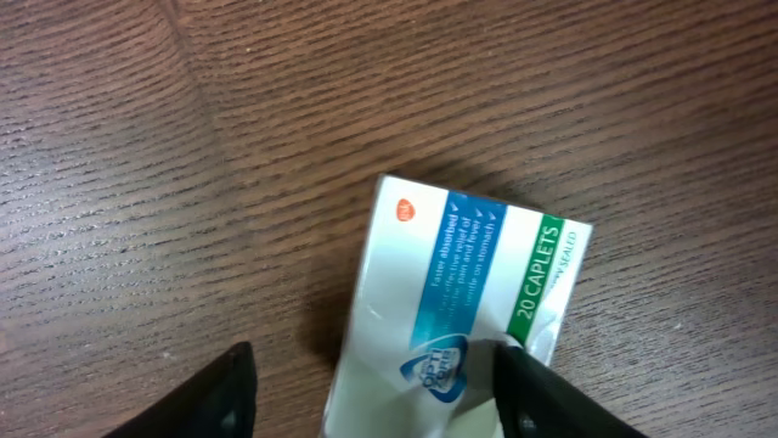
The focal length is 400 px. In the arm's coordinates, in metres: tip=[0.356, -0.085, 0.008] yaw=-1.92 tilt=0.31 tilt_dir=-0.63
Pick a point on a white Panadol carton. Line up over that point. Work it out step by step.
White Panadol carton: at (471, 259)
Where the gripper would land: (384, 362)
Gap right in the picture: about 0.018 m
Gap up in the picture: about 0.028 m
Picture right, in the arm's axes = (cos(yaw), sin(yaw)) = (cos(-1.92), sin(-1.92)) = (-0.342, -0.940)
Picture up, in the arm's axes = (-sin(yaw), cos(yaw)) = (0.940, -0.342)
Move = gap right * picture right + gap up * picture up = 0.018 * (-0.342, -0.940) + 0.028 * (0.940, -0.342) = (0.020, -0.026) m
New position = tip + move = (0.356, -0.085) + (0.020, -0.026) = (0.376, -0.111) m
Distance to move = sqrt(0.020^2 + (-0.026)^2) = 0.033 m
Lined up to begin with (within 0.02 m)? 0.033 >= 0.02, so no
